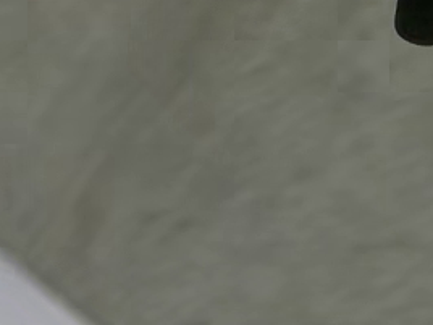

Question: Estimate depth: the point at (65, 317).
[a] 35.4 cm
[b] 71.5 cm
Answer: b

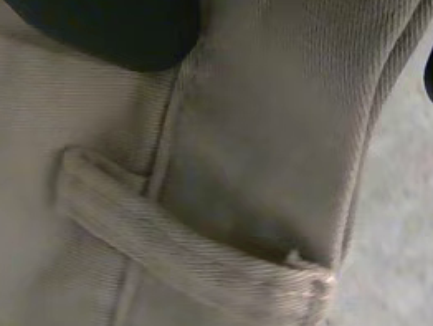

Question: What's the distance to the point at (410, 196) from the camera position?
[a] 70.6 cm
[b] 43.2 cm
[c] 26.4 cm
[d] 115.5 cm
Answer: a

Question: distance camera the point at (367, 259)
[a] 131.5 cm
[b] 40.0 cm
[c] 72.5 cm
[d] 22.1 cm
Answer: c

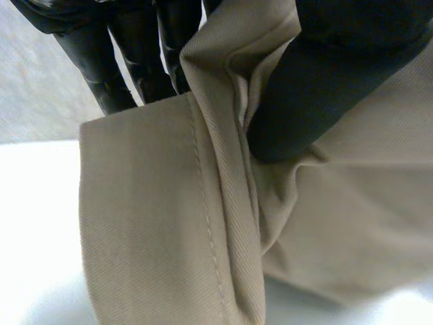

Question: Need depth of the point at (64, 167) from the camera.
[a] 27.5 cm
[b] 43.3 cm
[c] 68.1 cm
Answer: b

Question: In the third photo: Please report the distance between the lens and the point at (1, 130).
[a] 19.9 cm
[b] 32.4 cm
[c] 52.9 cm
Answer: c

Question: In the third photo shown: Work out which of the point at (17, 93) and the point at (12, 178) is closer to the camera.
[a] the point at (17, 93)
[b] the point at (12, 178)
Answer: b

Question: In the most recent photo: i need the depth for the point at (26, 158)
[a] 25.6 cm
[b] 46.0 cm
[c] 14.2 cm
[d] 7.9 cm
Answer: b

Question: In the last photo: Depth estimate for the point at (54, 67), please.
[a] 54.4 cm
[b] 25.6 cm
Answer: a

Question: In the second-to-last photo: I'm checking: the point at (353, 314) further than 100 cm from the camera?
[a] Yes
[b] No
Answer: b

